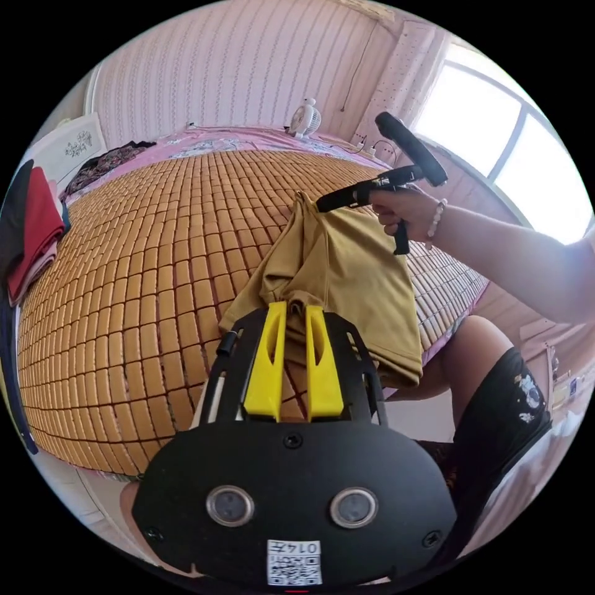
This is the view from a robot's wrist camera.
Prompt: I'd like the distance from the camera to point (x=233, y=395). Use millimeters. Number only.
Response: 64

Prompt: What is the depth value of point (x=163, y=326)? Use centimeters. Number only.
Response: 20.3

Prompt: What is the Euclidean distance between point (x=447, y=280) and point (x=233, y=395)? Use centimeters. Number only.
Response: 62.1

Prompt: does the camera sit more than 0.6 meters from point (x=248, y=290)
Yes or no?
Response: No.

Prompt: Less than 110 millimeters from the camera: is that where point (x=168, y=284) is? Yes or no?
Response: No.

